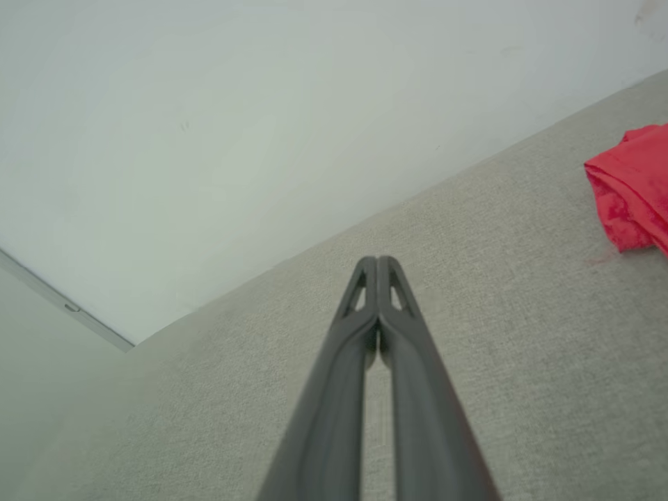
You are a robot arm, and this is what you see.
Prompt: how far past the point at (469, 316) is the point at (56, 332), depth-wise
Tell me briefly.
Response: About 76.4 centimetres.

Prompt: What's the depth to the point at (134, 199)? Tell me briefly.
Response: The point at (134, 199) sits about 80.6 centimetres away.

Prompt: Find the depth of the point at (146, 192). Tell me briefly.
Response: Roughly 78.9 centimetres from the viewpoint.

Prompt: Which object, the point at (634, 211) or the point at (211, 166), has more distance to the camera? Tell me briefly.
Response: The point at (211, 166) is the more distant one.

Prompt: How far is it from the point at (634, 211) over to the point at (211, 166)? Tell me briefly.
Response: Just about 70.4 centimetres.

Prompt: How much distance separates the camera from the point at (41, 207)? Tell me briefly.
Response: Around 86.4 centimetres.

